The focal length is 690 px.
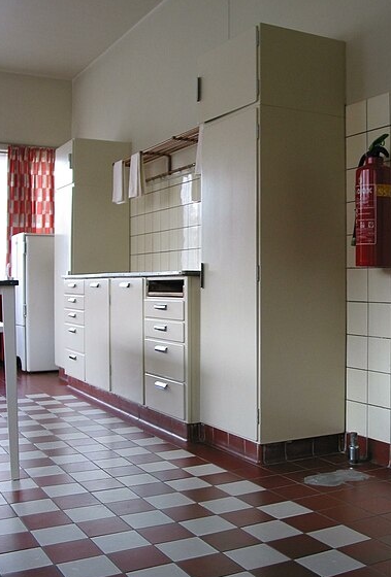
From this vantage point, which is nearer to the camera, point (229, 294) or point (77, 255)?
point (229, 294)

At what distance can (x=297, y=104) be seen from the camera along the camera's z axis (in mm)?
3501

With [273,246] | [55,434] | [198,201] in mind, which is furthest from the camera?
[198,201]

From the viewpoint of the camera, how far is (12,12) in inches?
227

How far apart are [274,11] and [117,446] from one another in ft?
8.86

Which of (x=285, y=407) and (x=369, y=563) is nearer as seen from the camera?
(x=369, y=563)

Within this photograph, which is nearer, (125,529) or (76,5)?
(125,529)

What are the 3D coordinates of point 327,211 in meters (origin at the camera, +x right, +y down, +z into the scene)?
(0.68, -0.40, 3.57)

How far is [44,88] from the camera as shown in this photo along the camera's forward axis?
749 cm

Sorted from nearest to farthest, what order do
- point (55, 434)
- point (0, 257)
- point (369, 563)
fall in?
point (369, 563) < point (55, 434) < point (0, 257)

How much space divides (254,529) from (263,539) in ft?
0.35

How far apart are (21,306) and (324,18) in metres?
4.12

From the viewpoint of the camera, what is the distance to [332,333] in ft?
11.8

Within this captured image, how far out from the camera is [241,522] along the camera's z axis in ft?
8.46

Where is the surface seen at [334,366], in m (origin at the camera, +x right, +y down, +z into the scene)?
(0.73, 0.41, 3.60)

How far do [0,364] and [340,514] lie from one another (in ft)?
17.6

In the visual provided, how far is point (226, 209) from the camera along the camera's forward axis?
3.65 meters

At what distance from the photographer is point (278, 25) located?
4073mm

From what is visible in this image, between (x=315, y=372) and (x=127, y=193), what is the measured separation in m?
2.87

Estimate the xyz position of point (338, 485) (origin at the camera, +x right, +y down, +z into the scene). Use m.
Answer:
(0.63, 0.87, 3.04)

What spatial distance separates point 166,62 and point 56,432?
3.07 meters

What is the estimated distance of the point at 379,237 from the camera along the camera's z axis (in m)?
3.18

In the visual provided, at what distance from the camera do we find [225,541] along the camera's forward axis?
2390 mm
